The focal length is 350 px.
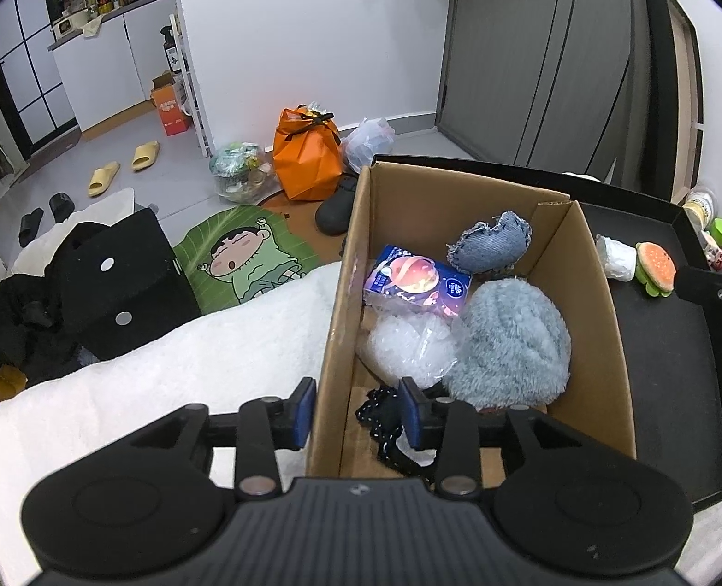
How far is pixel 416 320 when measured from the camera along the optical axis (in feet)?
0.67

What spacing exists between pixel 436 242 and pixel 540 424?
0.19 m

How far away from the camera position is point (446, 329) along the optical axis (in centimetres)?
20.0

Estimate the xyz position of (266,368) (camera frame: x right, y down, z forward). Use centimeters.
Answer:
(-6.7, 5.3, 23.4)

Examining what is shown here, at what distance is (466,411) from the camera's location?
0.300 feet

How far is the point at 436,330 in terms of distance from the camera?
0.648 ft

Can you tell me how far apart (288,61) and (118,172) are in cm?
95.2

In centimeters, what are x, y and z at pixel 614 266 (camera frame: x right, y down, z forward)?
(23.5, -2.7, 25.5)

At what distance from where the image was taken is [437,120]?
1.32 m

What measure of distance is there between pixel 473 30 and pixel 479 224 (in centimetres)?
116.2

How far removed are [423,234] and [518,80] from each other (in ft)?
3.28

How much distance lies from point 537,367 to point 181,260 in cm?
96.1

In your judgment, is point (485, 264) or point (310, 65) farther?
point (310, 65)

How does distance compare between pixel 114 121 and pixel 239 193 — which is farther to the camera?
pixel 114 121

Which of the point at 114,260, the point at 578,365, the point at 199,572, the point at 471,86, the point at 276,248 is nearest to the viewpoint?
the point at 199,572

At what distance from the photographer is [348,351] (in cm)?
18.3

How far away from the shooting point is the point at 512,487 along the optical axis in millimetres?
55

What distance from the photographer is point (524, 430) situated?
0.08 metres

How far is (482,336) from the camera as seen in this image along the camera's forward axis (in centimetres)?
17.5

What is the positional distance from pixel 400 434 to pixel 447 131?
1.38 metres

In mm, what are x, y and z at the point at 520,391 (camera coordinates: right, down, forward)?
(86, 52, 166)

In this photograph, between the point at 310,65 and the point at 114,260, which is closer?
the point at 114,260

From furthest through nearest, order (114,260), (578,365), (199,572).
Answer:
(114,260), (578,365), (199,572)
